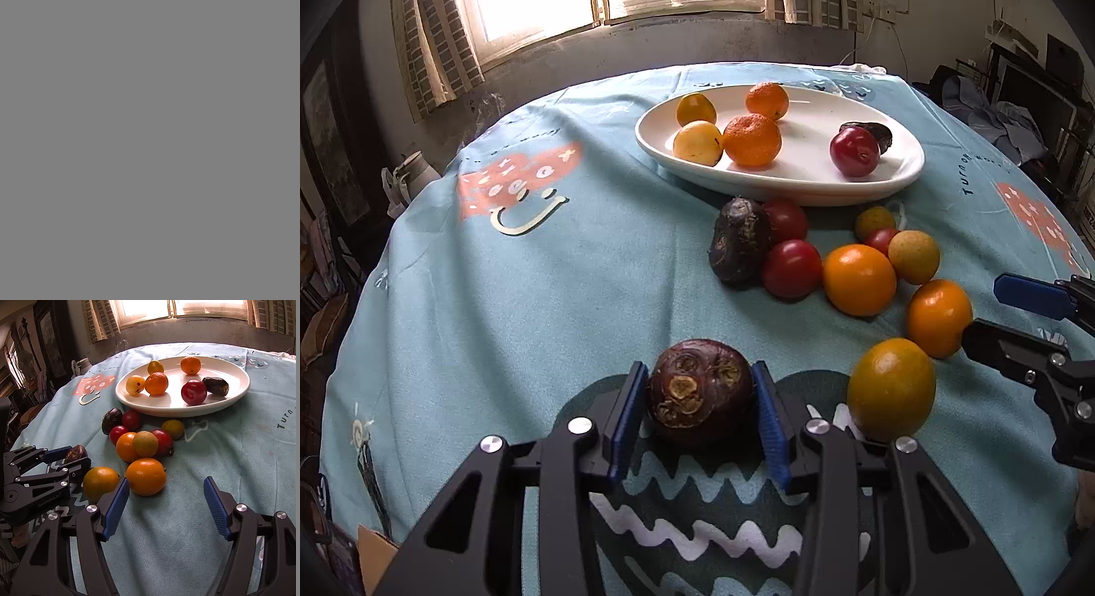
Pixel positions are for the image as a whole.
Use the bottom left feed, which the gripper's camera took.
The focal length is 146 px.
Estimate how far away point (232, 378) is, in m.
0.259
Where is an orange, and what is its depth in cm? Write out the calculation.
Location: (146, 476)
Edge pixels: (139, 458), (153, 494)
Size in the image = sqrt((153 - 139)^2 + (494 - 458)^2) = 39 px
Real size ≈ 3.6 cm
Depth = focal length * real size / size in the image = 146 * 3.6 / 39 = 13.5 cm
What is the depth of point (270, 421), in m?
0.174
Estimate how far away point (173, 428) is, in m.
0.179
